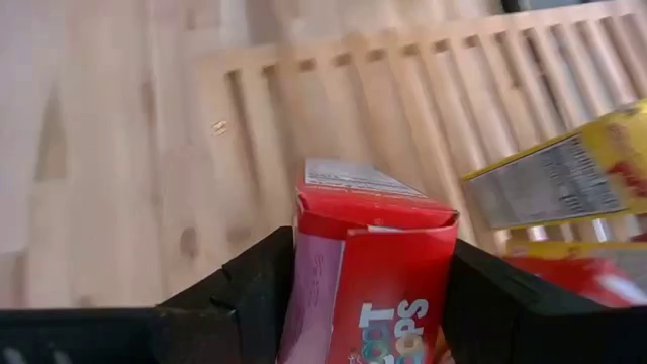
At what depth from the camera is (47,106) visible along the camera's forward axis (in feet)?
1.205

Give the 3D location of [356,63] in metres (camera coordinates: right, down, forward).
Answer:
(0.019, -0.089, 0.243)

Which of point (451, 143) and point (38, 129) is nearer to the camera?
point (451, 143)

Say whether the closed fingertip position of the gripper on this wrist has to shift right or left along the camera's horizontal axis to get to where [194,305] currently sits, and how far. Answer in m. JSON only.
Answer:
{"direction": "left", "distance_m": 0.035}

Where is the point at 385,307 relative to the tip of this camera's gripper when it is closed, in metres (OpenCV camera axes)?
(0.003, 0.011, -0.031)

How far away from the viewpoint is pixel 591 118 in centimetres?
26.5

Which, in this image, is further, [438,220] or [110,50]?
[110,50]

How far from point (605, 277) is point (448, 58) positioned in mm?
198

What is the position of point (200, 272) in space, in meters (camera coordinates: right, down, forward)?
(-0.141, 0.097, 0.355)

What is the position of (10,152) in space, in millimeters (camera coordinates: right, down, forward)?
(-346, -33, 352)

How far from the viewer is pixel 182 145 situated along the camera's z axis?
381 millimetres

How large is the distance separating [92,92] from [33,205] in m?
0.139

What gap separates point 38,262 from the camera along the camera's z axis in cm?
33.4

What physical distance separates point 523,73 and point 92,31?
47.3cm

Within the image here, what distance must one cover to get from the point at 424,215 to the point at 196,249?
1.097ft

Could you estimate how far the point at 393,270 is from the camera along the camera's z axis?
7.7cm

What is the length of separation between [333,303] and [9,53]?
0.506 m

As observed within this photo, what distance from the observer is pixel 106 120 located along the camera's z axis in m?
0.374

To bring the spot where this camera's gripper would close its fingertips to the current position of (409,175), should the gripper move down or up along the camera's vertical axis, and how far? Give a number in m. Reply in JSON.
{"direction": "up", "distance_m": 0.024}

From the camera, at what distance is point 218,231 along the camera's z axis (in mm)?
367

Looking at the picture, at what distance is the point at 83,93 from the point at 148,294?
243 millimetres

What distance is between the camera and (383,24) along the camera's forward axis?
45.3 centimetres

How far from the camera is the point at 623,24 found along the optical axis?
0.948ft

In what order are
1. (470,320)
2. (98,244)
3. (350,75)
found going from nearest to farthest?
(470,320), (350,75), (98,244)

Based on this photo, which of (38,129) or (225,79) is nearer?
(225,79)

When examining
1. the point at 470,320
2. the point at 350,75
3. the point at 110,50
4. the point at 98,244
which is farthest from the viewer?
the point at 110,50

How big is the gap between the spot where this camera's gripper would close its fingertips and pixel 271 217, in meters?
0.113
